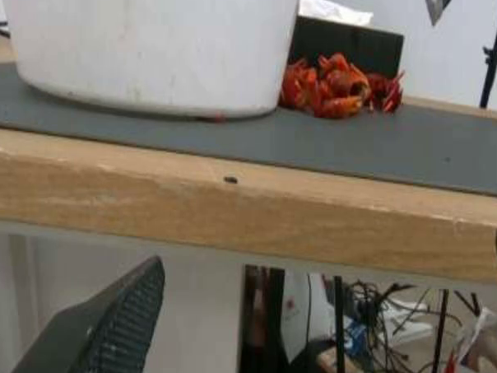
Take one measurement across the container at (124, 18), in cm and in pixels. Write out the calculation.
Physical span ≈ 17.6 cm
Edges: (8, 18), (294, 18)
Span in pixels = 294 - 8 = 286 px
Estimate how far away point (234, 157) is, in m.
0.19
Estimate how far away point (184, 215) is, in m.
0.16
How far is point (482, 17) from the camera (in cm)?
263.8
